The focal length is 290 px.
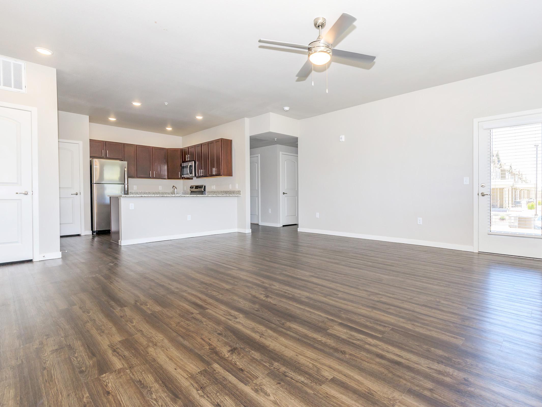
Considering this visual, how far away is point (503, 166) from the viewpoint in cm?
396

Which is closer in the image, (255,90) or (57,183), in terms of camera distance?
(57,183)

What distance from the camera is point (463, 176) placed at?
434 centimetres

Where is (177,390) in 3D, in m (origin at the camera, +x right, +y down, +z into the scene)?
(-0.42, 0.84, 1.31)

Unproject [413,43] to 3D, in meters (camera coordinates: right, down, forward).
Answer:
(1.61, -1.82, 3.25)

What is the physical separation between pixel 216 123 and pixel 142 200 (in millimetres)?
2789

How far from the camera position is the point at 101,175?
6.74 m

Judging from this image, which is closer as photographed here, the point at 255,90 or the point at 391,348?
the point at 391,348

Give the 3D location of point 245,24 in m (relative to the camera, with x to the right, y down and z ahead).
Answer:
(-0.25, -1.82, 2.95)

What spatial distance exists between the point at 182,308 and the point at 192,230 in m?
3.94

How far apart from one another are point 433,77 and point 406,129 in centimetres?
93

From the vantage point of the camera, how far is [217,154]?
691cm

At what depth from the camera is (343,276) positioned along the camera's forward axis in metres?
3.06

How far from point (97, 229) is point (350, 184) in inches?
224

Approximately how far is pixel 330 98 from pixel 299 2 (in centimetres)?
270

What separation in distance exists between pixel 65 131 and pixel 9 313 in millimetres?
5257

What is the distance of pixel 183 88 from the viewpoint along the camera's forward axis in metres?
4.71

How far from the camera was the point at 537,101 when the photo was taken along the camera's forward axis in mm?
3706

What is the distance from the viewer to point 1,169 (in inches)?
146

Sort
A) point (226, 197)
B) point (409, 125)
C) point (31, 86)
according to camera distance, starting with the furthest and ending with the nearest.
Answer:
point (226, 197)
point (409, 125)
point (31, 86)

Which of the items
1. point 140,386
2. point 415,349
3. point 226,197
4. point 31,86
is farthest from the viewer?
point 226,197

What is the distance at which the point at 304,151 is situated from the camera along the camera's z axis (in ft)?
21.9
